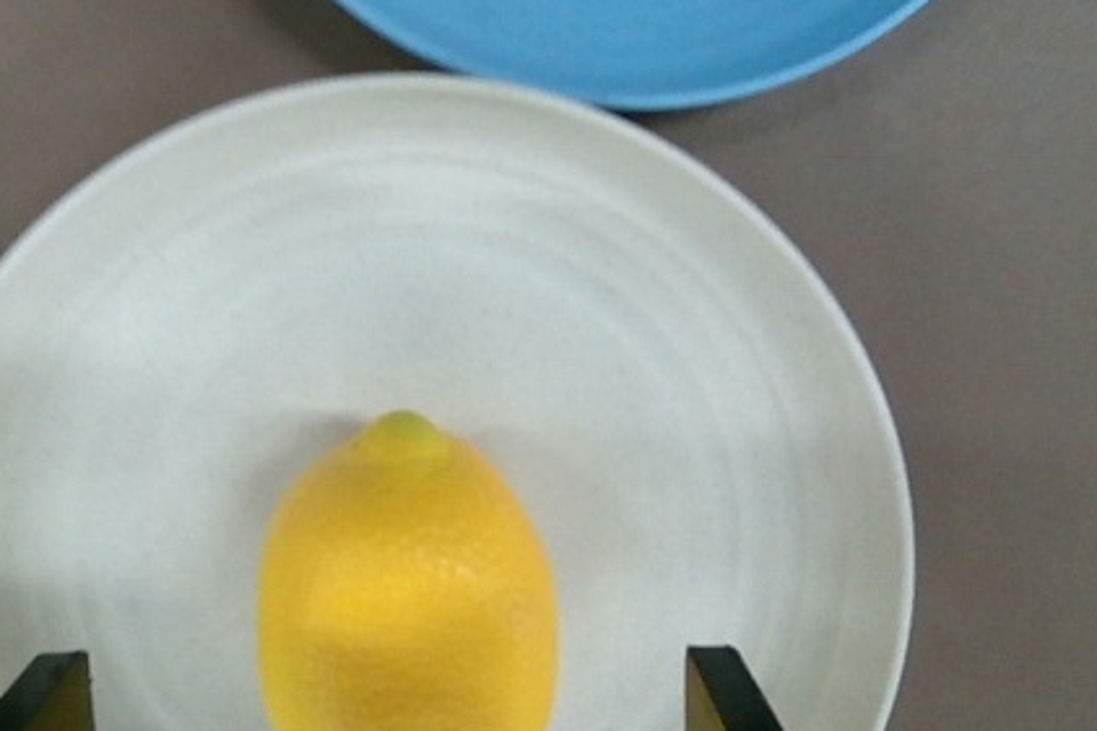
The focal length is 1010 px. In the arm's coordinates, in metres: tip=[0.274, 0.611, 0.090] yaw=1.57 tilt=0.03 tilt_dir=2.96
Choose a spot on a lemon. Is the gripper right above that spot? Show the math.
Lemon: pixel (406, 630)
Going straight down, the gripper lands at: (396, 611)
Offset right in the picture: about 0.002 m
Offset up in the picture: about -0.003 m
Picture right, in the arm's axes = (cos(yaw), sin(yaw)) = (cos(1.57), sin(1.57)) = (0.001, 1.000)
Picture up, in the arm's axes = (-sin(yaw), cos(yaw)) = (-1.000, 0.001)
Move = offset right * picture right + offset up * picture up = 0.002 * (0.001, 1.000) + (-0.003) * (-1.000, 0.001) = (0.003, 0.002) m
Target = tip + move = (0.274, 0.611) + (0.003, 0.002) = (0.277, 0.613) m
Distance to move = sqrt(0.003^2 + 0.002^2) = 0.004 m
Lined up (within 0.02 m)? 0.004 < 0.02, so yes
